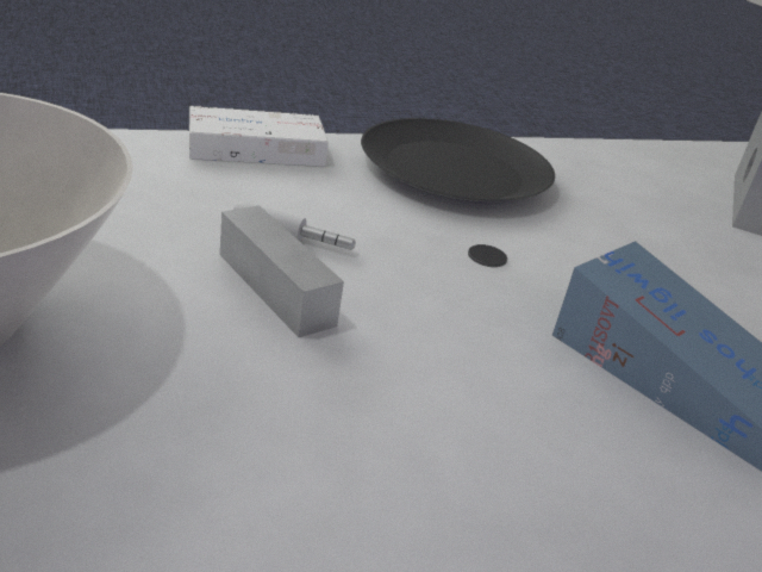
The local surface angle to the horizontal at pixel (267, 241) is 0 deg.
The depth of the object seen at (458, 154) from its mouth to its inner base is 10 millimeters.
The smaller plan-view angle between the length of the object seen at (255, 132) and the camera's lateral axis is 12 deg.
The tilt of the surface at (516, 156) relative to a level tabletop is 25 deg.
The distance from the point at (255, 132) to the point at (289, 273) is 178 millimeters.
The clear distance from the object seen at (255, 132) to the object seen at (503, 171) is 24 millimeters.
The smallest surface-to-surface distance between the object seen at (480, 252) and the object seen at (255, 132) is 122 millimeters.
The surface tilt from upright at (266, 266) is 1 deg.
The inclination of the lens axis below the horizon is 31 deg.
